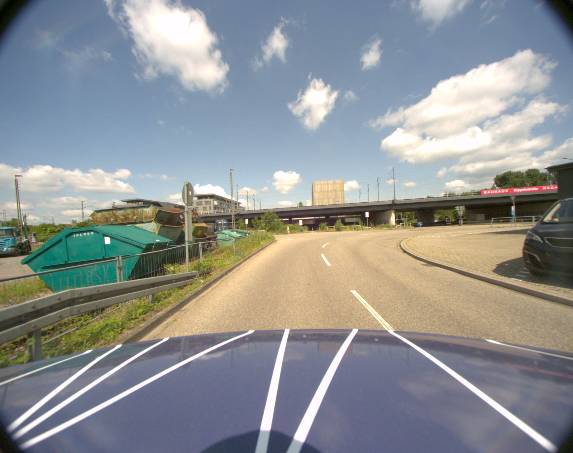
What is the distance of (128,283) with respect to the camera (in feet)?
20.8

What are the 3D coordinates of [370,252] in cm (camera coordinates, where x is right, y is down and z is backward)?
(452, 130, -1100)

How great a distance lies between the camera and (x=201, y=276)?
18.6 ft

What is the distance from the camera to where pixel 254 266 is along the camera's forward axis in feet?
27.5

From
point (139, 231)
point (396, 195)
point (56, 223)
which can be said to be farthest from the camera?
point (56, 223)

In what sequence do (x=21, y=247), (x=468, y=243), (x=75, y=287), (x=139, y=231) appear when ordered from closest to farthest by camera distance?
(x=75, y=287) < (x=139, y=231) < (x=468, y=243) < (x=21, y=247)

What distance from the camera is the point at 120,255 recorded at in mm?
6096

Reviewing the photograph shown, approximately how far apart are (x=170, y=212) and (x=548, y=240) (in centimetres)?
1278

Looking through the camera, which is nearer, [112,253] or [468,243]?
[112,253]

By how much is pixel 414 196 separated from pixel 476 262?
50049 mm

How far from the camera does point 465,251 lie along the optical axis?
8.87 meters

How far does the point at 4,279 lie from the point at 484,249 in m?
21.0

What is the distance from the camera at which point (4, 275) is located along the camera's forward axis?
9.67 m

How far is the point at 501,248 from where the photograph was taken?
879cm

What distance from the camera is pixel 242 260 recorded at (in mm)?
9305

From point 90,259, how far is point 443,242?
16.4 meters

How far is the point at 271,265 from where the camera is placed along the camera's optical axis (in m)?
8.45

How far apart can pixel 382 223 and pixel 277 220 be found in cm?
2569

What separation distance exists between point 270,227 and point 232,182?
18.7 m

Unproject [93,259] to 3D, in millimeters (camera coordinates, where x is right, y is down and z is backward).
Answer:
(-5850, 922, -6052)

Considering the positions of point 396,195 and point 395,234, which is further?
point 396,195

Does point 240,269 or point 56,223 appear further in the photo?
point 56,223

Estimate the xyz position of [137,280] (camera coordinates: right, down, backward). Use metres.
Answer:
(-5.00, 1.73, -6.70)
